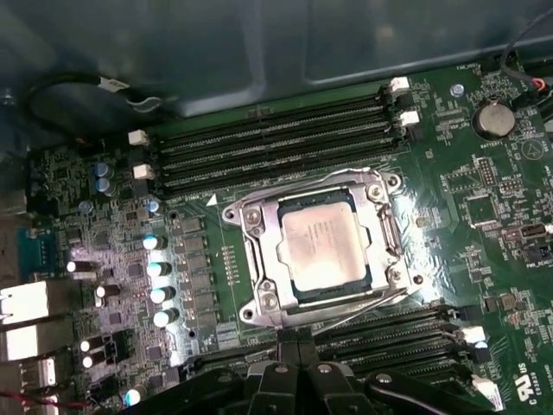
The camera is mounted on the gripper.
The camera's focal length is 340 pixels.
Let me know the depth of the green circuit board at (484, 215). About 19 centimetres
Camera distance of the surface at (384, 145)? About 19 centimetres
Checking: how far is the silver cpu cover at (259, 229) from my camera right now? About 19 centimetres
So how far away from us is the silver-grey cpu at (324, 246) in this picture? About 18 centimetres
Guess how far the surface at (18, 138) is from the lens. About 16 centimetres
